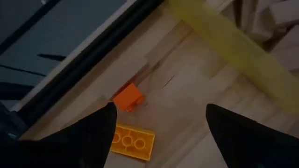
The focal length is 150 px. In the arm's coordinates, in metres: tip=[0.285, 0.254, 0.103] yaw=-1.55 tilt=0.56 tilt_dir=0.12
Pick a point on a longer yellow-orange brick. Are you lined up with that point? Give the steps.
Longer yellow-orange brick: pixel (133, 141)
Spot straight below the gripper: (162, 114)
Offset right in the picture ≈ -0.038 m
Offset up in the picture ≈ -0.033 m
Picture right, in the arm's axes = (cos(yaw), sin(yaw)) = (cos(-1.55), sin(-1.55)) = (0.021, -1.000)
Picture up, in the arm's axes = (-sin(yaw), cos(yaw)) = (1.000, 0.021)
Move = offset right · picture right + offset up · picture up = -0.038 · (0.021, -1.000) + (-0.033) · (1.000, 0.021) = (-0.034, 0.037) m
Goal = tip + move = (0.285, 0.254) + (-0.034, 0.037) = (0.251, 0.291) m
Distance to move = √((-0.034)² + 0.037²) = 0.050 m
Lined up (within 0.02 m)? 0.050 ≥ 0.02, so no
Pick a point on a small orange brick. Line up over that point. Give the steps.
Small orange brick: pixel (128, 97)
Spot straight below the gripper: (162, 114)
Offset right in the picture ≈ -0.042 m
Offset up in the picture ≈ 0.019 m
Picture right, in the arm's axes = (cos(yaw), sin(yaw)) = (cos(-1.55), sin(-1.55)) = (0.021, -1.000)
Picture up, in the arm's axes = (-sin(yaw), cos(yaw)) = (1.000, 0.021)
Move = offset right · picture right + offset up · picture up = -0.042 · (0.021, -1.000) + 0.019 · (1.000, 0.021) = (0.018, 0.042) m
Goal = tip + move = (0.285, 0.254) + (0.018, 0.042) = (0.303, 0.296) m
Distance to move = √(0.018² + 0.042²) = 0.046 m
Already lined up (within 0.02 m)? 0.046 ≥ 0.02, so no
